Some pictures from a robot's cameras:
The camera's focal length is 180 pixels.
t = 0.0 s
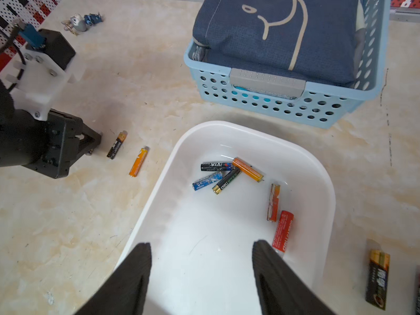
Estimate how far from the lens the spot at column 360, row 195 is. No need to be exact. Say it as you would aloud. twenty-three centimetres
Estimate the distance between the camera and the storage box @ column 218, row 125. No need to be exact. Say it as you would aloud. twenty-one centimetres
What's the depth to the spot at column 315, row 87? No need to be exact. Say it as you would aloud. nineteen centimetres
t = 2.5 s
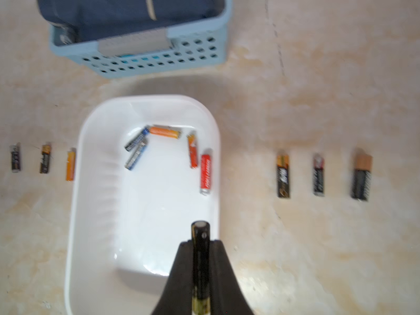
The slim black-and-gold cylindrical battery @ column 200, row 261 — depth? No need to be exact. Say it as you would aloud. nine centimetres
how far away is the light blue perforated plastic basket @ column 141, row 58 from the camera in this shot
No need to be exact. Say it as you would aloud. twenty-two centimetres
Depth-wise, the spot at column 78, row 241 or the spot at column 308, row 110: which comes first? the spot at column 78, row 241
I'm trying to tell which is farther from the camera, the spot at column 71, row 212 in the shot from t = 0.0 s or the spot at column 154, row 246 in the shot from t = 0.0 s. the spot at column 71, row 212 in the shot from t = 0.0 s
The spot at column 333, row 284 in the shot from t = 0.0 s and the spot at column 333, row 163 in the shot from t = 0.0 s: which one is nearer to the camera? the spot at column 333, row 284 in the shot from t = 0.0 s
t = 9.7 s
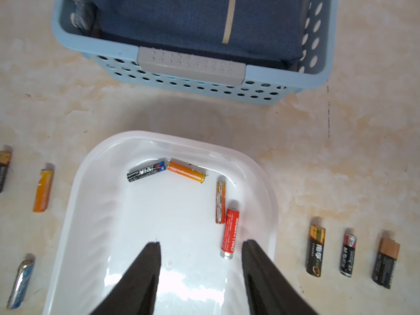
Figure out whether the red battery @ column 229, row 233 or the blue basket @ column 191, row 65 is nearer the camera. the blue basket
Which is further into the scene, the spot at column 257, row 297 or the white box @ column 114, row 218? the white box @ column 114, row 218
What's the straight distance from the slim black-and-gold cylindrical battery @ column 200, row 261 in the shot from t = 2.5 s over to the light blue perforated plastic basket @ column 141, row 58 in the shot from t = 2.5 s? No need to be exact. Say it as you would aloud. twenty-three centimetres
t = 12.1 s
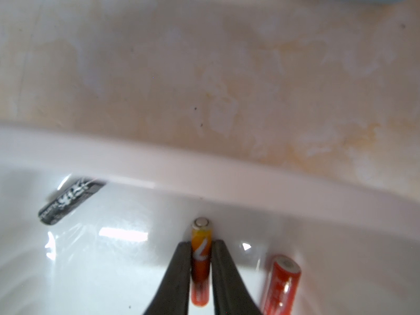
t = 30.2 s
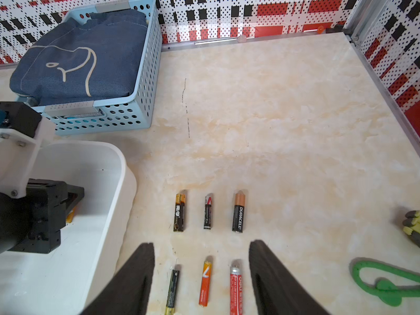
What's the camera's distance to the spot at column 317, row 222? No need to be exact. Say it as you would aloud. twenty-five centimetres
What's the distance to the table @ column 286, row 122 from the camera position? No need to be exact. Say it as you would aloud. thirty-two centimetres
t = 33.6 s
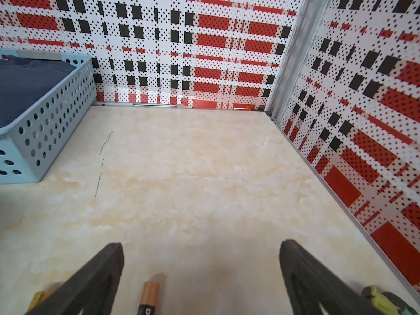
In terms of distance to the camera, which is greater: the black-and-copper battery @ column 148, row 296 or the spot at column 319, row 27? the spot at column 319, row 27
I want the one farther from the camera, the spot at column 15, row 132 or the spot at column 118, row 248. the spot at column 15, row 132
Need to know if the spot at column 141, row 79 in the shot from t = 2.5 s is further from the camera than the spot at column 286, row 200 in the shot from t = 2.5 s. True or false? true
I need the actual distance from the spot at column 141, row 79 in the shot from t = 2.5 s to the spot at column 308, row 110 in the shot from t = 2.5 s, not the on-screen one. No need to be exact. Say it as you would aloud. twenty-four centimetres
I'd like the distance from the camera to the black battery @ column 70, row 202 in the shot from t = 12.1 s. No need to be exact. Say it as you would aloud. eight centimetres
